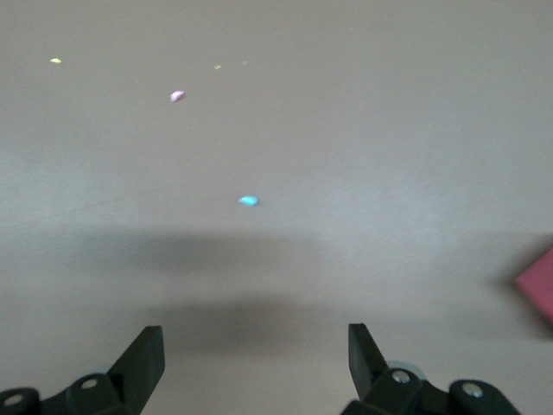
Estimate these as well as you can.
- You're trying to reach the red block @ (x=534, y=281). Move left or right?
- right
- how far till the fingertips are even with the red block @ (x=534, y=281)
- 0.08 m
